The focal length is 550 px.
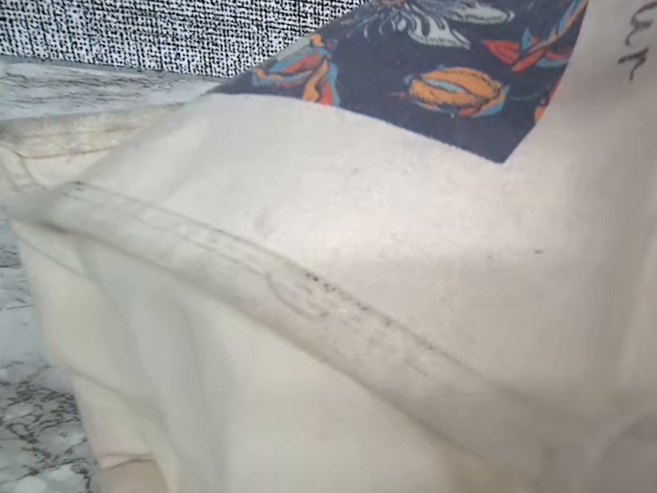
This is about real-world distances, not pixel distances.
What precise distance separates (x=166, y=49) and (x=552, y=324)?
48.1 cm

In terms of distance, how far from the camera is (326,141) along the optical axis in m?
0.127

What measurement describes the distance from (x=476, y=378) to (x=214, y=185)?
0.230 feet

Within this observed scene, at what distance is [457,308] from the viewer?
95 millimetres

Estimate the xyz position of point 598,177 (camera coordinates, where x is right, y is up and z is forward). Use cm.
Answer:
(5.0, 1.2, 9.4)

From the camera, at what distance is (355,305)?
0.340ft

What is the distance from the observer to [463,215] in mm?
104

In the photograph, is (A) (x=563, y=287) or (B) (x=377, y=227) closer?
(A) (x=563, y=287)

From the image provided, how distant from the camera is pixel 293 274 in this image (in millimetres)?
109

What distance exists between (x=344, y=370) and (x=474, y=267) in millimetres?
29

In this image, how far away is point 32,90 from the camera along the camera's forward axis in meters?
0.452

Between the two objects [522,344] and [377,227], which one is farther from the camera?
[377,227]

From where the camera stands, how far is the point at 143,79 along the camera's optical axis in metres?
0.474

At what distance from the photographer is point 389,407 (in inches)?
3.85

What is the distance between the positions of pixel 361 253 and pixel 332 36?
0.075m

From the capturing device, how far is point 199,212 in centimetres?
12.6

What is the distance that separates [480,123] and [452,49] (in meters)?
0.026

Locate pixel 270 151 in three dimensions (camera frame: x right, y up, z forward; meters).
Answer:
(-0.010, 0.019, 0.131)

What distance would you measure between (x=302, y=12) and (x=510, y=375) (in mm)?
453

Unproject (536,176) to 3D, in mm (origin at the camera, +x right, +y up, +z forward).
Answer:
(40, 13, 102)
